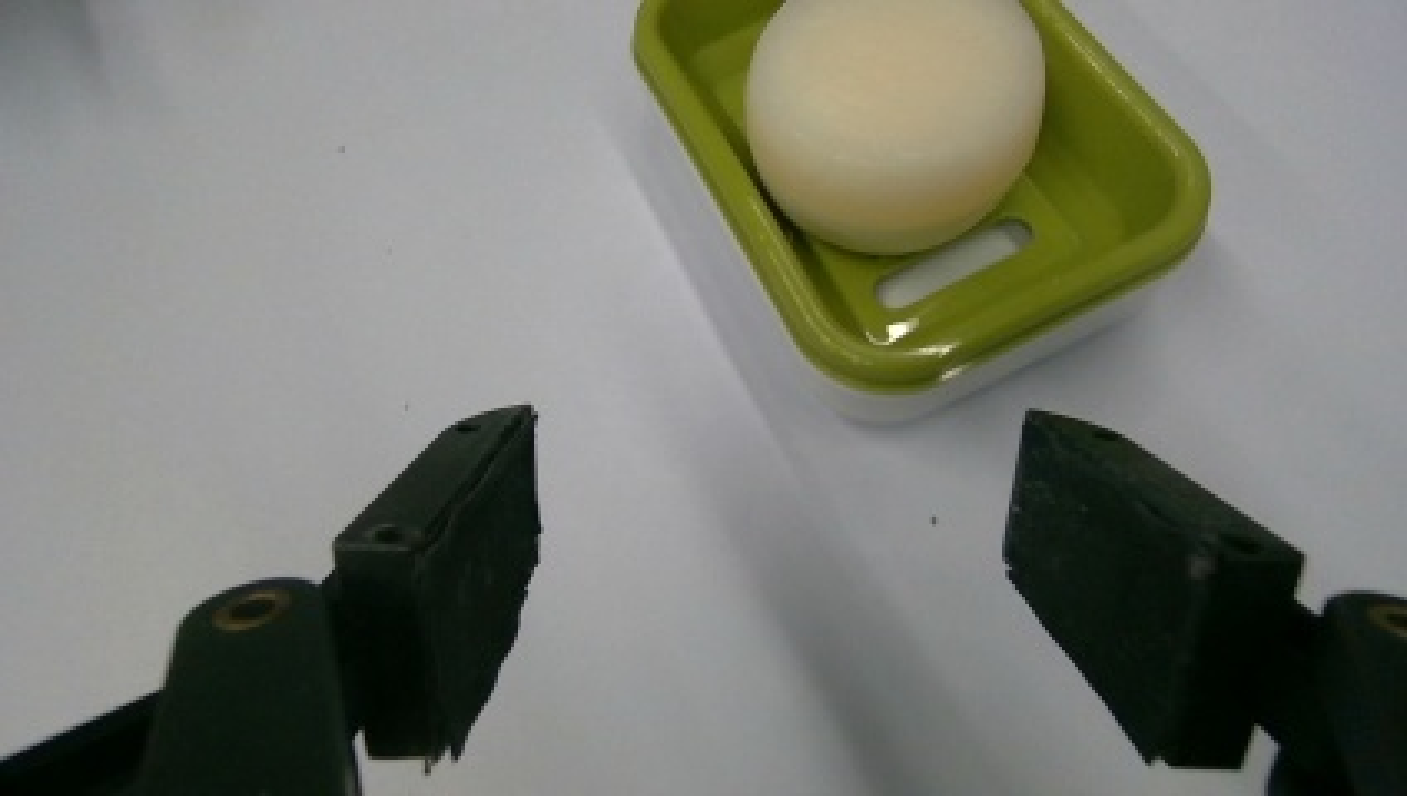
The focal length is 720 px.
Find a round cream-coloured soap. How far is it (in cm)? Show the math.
Pixel: (897, 84)
Endpoints: (748, 127), (1036, 127)
Size in pixels = 1036 - 748 = 288 px
Actual size ≈ 6.1 cm
Distance from the camera = focal length · actual size / size in pixels = 720 · 6.1 / 288 = 15.2 cm
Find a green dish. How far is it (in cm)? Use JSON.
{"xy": [1106, 200], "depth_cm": 17.4}
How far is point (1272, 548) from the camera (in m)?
0.064
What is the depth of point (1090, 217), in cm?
17.7
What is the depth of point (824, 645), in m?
0.158
